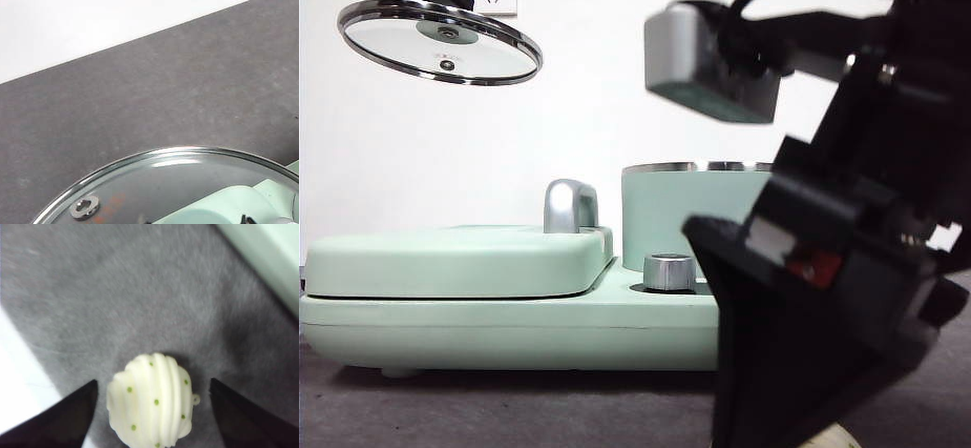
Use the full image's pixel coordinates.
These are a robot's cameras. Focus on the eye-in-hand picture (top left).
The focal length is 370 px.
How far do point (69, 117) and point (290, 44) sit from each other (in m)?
0.380

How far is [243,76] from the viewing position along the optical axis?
22.74 inches

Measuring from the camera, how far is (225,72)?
588mm

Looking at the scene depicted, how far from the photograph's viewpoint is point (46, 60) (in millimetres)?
624

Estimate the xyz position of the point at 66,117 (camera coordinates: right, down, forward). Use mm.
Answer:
(-116, 8, 551)

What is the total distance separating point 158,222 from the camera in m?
0.166

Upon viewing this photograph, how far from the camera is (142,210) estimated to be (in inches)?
7.34

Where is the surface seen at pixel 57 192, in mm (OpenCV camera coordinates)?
(-110, 98, 463)

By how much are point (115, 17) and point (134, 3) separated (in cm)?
3.8

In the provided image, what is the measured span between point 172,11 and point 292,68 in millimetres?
231

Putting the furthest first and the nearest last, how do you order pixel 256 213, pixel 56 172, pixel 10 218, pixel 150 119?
1. pixel 150 119
2. pixel 56 172
3. pixel 10 218
4. pixel 256 213

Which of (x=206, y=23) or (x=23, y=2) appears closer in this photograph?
(x=23, y=2)

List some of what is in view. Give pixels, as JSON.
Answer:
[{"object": "glass lid", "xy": [92, 217]}]

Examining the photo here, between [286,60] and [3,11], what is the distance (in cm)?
42.2

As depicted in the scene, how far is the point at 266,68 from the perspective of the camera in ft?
1.921

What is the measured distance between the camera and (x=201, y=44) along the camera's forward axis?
643 millimetres

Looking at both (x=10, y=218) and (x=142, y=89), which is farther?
(x=142, y=89)

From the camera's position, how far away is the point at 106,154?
49.7cm
